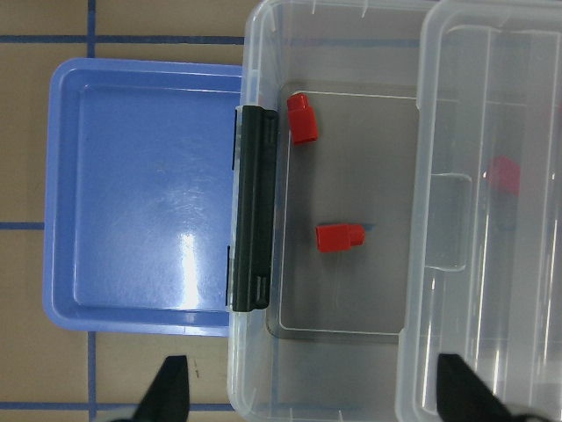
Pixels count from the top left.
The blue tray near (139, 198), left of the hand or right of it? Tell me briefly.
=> Left!
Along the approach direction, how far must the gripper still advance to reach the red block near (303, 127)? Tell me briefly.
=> Something like 34.2 centimeters.
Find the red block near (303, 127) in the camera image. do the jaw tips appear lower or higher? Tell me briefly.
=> The jaw tips are lower in the camera image.
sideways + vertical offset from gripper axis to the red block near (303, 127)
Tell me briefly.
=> Move the gripper 1.2 centimeters right and 12.5 centimeters up.
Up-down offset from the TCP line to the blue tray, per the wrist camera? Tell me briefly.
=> Move 3.8 centimeters up.
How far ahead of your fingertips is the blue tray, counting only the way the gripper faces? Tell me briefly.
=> Approx. 36.8 centimeters.
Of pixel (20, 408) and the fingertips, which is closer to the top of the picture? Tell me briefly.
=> The fingertips are nearer the top of the picture than pixel (20, 408).
